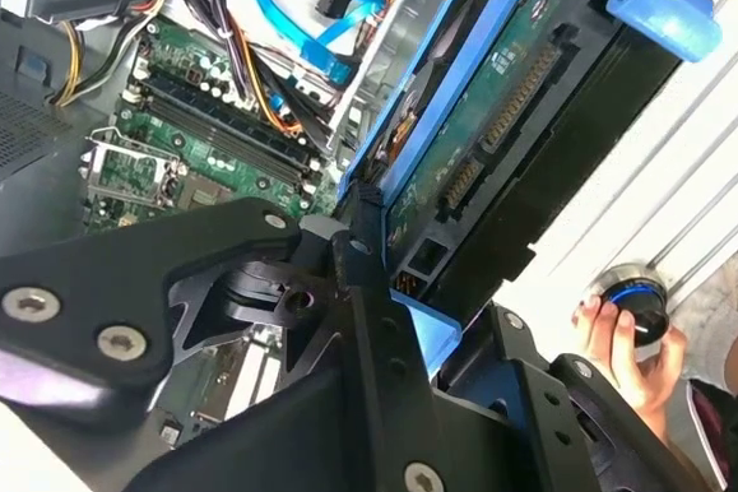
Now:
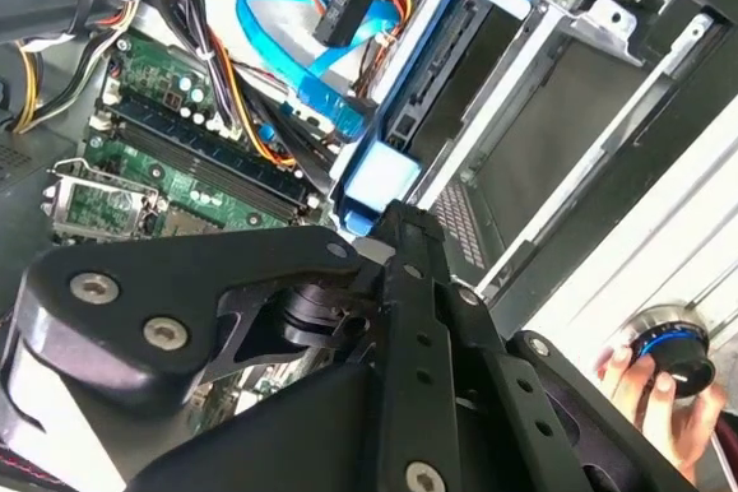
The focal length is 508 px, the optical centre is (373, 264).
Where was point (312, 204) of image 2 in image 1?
[314, 167]
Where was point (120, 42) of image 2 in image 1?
[150, 26]
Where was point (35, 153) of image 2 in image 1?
[75, 123]
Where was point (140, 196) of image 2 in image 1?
[164, 162]
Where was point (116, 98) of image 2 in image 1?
[146, 74]
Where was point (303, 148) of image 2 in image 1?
[308, 114]
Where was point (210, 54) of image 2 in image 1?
[230, 33]
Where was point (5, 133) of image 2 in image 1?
[49, 105]
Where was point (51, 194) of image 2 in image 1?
[88, 159]
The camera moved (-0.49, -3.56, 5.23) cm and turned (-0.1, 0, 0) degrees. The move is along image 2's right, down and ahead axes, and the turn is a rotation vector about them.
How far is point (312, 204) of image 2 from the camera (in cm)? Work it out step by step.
In image 1: (314, 167)
Lens distortion: small
With the camera's turn undone = (314, 167) rotated by (0.1, 0, 0) degrees = (314, 166)
Parallax in y = 166 - 204 = -38 px
Pixels from centre = 166 - 264 = -98 px
Depth = (focal length * move down - pixels from centre * move ahead) / parallax = (508 * (-3.56) - (-98) * 5.23) / (-38) = (-1808.48 - (-512.54)) / (-38) = -1295.94 / (-38) = 34.1 cm
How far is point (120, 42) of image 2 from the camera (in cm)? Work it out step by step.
In image 1: (150, 26)
Lens distortion: small
With the camera's turn undone = (150, 26) rotated by (0.1, 0, 0) degrees = (150, 25)
Parallax in x = 150 - 120 = 30 px
Pixels from centre = 150 - 373 = -223 px
Depth = (focal length * move right - pixels from centre * move ahead) / parallax = (508 * (-0.49) - (-223) * 5.23) / 30 = (-248.92 - (-1166.29)) / 30 = 917.37 / 30 = 30.6 cm
